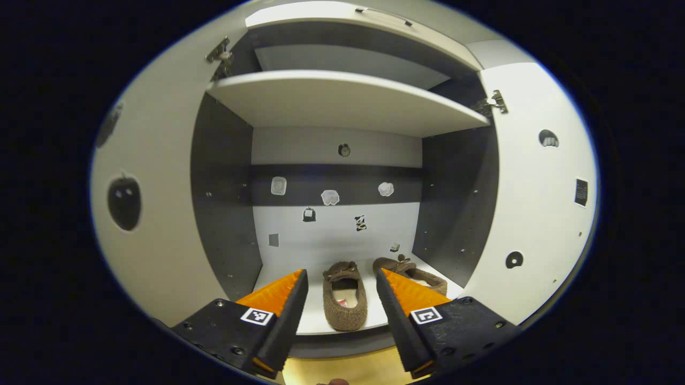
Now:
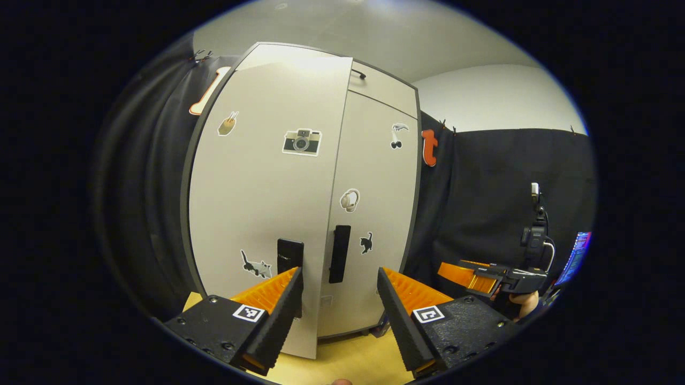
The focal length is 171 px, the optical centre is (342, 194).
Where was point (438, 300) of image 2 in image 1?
on the gripper
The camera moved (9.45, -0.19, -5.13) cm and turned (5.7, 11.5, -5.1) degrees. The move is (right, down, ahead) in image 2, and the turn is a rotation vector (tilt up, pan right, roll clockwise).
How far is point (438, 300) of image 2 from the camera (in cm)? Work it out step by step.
Same point in image 1: it moves with the camera, so can't triangulate
Depth by eye ≈ 7.9 cm
